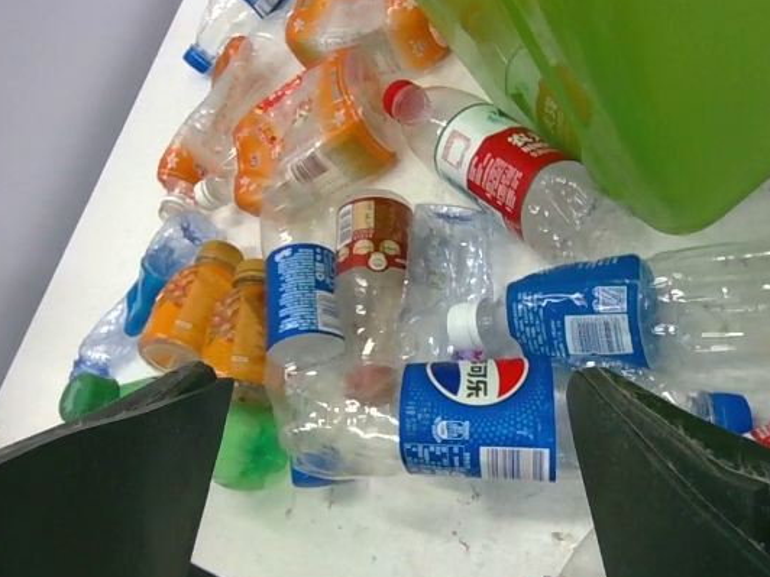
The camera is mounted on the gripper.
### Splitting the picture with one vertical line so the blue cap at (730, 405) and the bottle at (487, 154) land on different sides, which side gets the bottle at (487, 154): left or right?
Left

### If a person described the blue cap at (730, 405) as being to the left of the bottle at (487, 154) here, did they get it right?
No

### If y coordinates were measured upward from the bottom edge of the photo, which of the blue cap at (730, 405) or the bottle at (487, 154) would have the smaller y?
The blue cap

